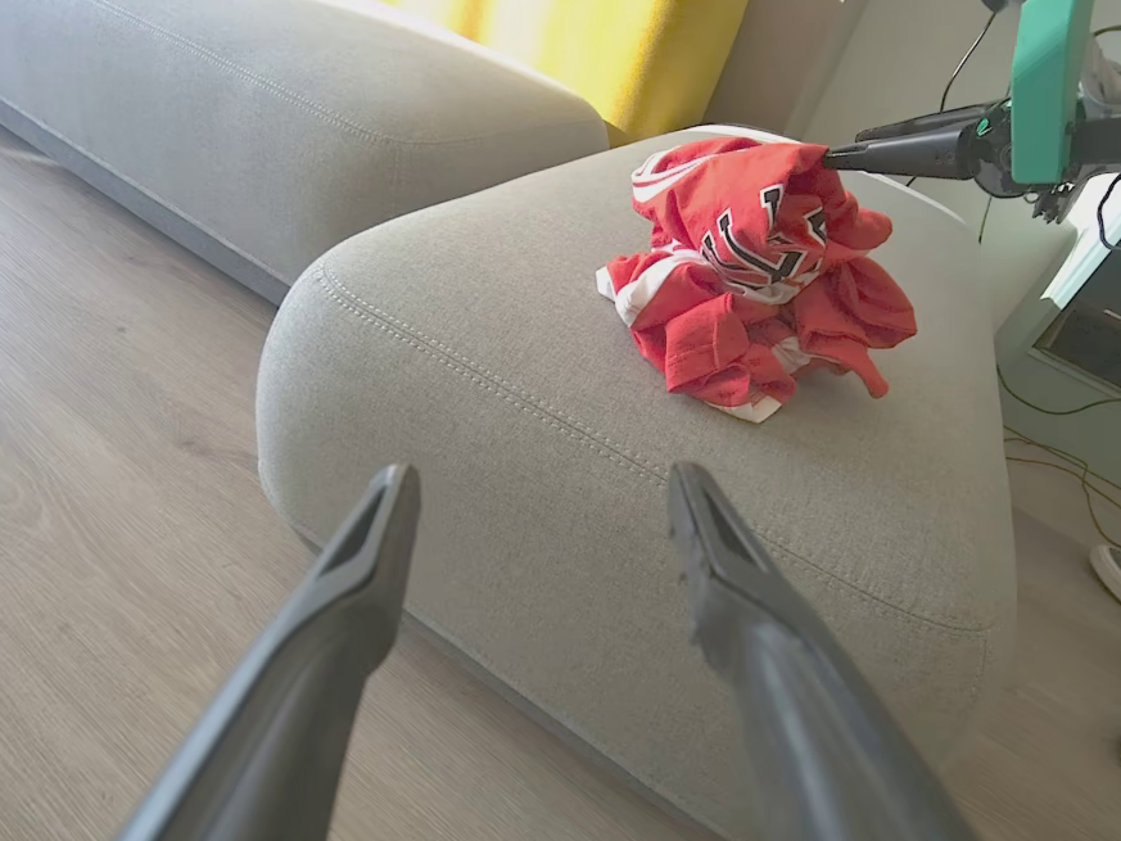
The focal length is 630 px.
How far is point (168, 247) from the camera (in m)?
0.985
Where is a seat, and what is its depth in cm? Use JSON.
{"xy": [514, 351], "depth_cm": 40.9}
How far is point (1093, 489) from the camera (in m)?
1.214
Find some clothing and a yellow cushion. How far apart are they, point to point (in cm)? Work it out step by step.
Clothing: pixel (758, 274), depth ≈ 36.4 cm
Yellow cushion: pixel (615, 28), depth ≈ 102.1 cm
Gap across the image ≈ 54.4 cm
Depth gap = 102.1 - 36.4 = 65.7 cm
Distance = sqrt(gap across the image^2 + depth gap^2) = sqrt(54.4^2 + 65.7^2) = 85.3 cm
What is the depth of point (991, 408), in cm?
51.9
